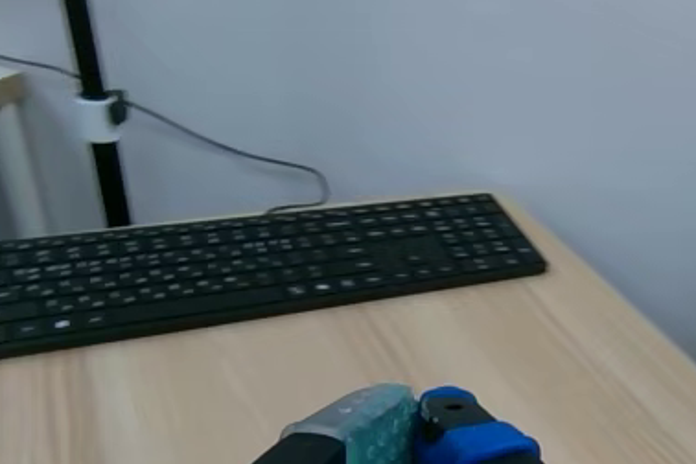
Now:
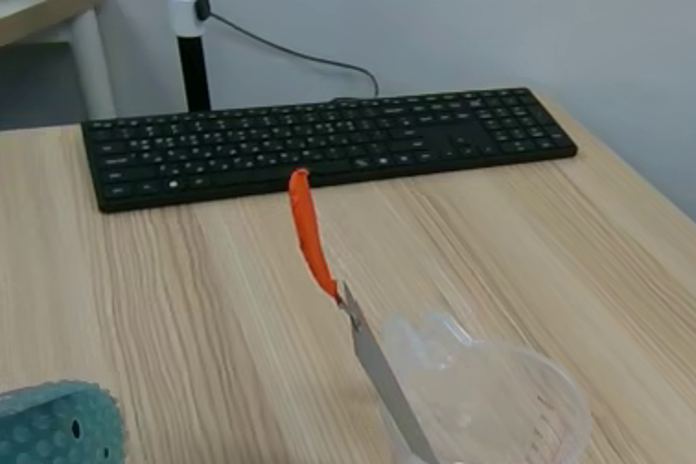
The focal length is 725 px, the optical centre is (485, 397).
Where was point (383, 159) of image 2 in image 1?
[323, 284]
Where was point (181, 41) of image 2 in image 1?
[95, 147]
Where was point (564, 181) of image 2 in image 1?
[533, 305]
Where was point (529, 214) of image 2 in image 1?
[492, 349]
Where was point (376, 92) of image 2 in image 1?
[324, 199]
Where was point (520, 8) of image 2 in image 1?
[482, 107]
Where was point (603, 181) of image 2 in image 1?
[578, 304]
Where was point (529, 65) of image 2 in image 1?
[494, 167]
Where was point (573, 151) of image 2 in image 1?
[543, 268]
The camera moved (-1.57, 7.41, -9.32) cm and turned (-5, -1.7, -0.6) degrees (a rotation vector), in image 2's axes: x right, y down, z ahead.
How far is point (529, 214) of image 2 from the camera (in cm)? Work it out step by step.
Match in image 1: (492, 349)
Lens distortion: small
With the camera's turn undone = (492, 349) rotated by (5, 1.7, 0.6) degrees = (515, 285)
Disparity in y = 285 - 214 = 71 px
Pixels from centre = 285 - 397 = -112 px
Depth = (focal length * move down - pixels from centre * move ahead) / disparity = (725 * 7.41 - (-112) * (-9.32)) / 71 = (5372.25 - 1043.84) / 71 = 4328.41 / 71 = 61.0 cm
